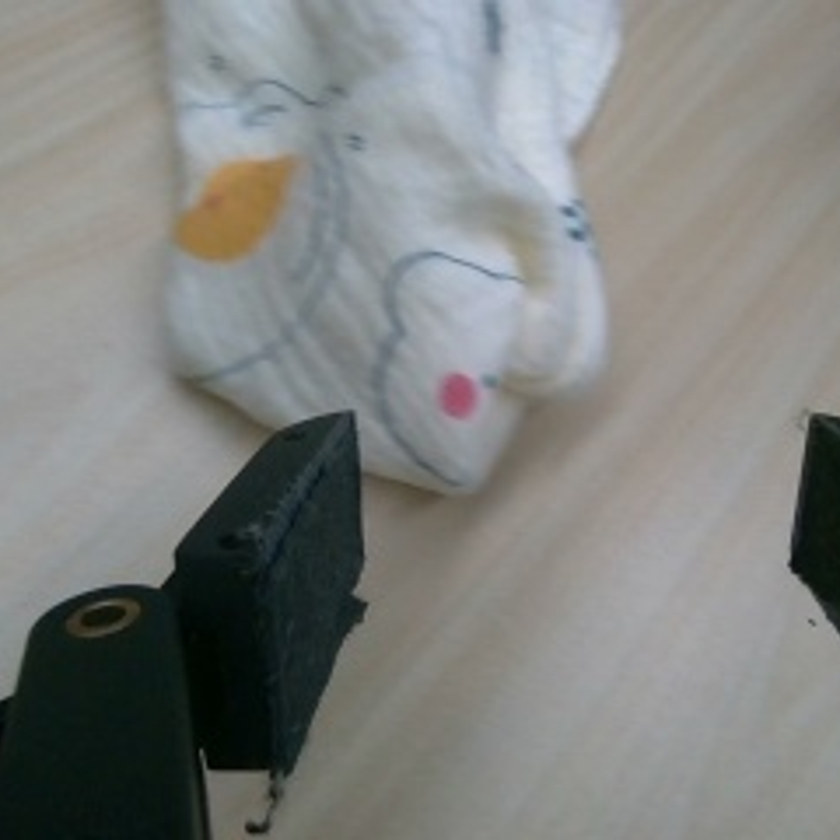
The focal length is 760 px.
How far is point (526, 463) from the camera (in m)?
0.19
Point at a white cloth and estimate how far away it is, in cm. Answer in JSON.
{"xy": [383, 292], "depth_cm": 14.8}
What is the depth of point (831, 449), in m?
0.10
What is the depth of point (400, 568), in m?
0.17
